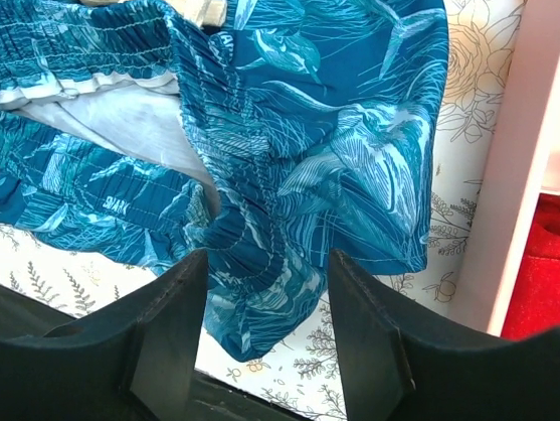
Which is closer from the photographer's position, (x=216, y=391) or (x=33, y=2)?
(x=33, y=2)

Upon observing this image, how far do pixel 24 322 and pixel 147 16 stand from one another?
254 mm

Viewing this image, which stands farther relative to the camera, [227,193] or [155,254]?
[155,254]

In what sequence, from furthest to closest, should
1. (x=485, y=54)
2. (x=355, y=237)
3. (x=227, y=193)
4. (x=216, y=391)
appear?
(x=216, y=391), (x=485, y=54), (x=355, y=237), (x=227, y=193)

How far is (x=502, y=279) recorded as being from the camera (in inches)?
5.77

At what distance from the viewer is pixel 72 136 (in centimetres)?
25.5

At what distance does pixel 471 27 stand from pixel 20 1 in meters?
0.236

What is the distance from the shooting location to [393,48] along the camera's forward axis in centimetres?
19.0

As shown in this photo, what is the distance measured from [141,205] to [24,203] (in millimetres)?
81

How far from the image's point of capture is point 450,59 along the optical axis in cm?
21.5

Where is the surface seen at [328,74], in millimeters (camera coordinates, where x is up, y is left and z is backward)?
(70, -25, -203)

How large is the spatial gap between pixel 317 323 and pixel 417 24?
0.176 meters

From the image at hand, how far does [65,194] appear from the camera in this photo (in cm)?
25.9

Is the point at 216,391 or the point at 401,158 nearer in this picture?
the point at 401,158

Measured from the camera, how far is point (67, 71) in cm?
22.6

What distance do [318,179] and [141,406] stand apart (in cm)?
12.2

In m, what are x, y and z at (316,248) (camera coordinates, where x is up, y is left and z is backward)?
(-0.017, -0.016, -0.176)

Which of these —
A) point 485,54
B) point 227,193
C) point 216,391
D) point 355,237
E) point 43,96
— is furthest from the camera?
point 216,391

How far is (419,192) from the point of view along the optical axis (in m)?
0.172

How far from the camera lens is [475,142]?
219 millimetres

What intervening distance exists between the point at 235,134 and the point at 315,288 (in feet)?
0.246

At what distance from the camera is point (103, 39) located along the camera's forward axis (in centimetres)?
19.6

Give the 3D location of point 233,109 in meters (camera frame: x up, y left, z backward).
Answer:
(0.044, 0.020, -0.171)
